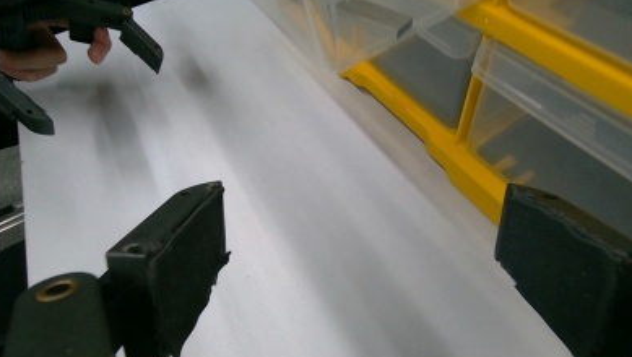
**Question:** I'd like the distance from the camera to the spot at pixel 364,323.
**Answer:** about 20.1 cm

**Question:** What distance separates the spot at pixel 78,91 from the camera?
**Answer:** about 36.7 cm

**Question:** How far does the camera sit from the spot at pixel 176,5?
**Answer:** about 44.8 cm

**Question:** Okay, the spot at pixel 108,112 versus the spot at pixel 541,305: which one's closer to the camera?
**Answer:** the spot at pixel 541,305

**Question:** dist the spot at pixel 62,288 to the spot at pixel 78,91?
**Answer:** about 38.1 cm

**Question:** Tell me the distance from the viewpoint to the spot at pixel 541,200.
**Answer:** about 8.2 cm

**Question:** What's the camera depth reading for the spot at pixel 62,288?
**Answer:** about 6.3 cm

